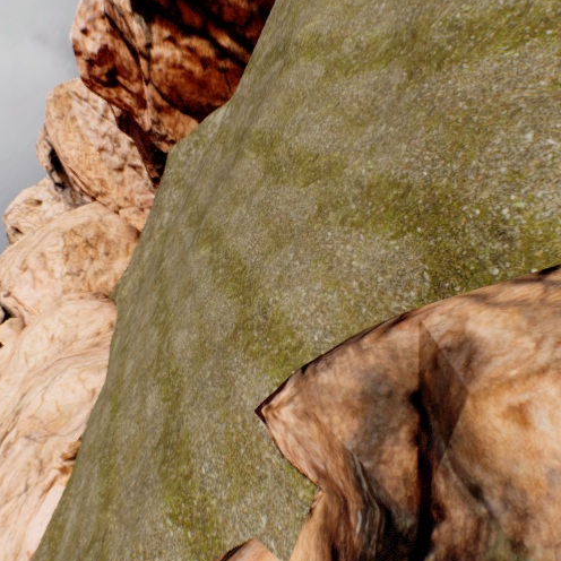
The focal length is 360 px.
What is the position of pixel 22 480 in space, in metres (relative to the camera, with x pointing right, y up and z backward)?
(-10.44, -8.05, -14.37)

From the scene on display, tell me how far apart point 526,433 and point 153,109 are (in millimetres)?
30217

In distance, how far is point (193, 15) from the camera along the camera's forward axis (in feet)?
66.4

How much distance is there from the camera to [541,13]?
207 inches

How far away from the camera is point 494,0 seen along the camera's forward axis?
19.9ft

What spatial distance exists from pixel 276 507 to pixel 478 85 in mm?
6910

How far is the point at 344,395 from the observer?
4272 mm

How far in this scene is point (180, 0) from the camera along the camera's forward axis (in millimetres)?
19748

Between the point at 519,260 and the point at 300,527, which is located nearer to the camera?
the point at 519,260

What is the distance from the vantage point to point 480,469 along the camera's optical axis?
2731mm

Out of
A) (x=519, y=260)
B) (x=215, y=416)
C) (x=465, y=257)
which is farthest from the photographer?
(x=215, y=416)

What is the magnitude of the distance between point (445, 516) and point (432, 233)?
3500mm

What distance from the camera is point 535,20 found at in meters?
5.27

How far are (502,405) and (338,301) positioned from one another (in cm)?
356

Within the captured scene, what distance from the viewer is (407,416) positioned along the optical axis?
12.3 ft

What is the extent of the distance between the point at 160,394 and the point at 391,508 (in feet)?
23.3

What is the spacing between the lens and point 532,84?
192 inches

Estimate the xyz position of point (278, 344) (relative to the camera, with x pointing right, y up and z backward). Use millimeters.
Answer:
(-41, -1147, -6501)

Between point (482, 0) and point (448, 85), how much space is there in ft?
5.76

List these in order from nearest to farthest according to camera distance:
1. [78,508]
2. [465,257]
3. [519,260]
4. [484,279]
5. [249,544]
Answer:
[519,260], [484,279], [465,257], [249,544], [78,508]

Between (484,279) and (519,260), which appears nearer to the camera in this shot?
(519,260)

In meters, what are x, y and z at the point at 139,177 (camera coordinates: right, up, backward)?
(-24.59, 18.00, -62.23)

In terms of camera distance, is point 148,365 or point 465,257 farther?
point 148,365
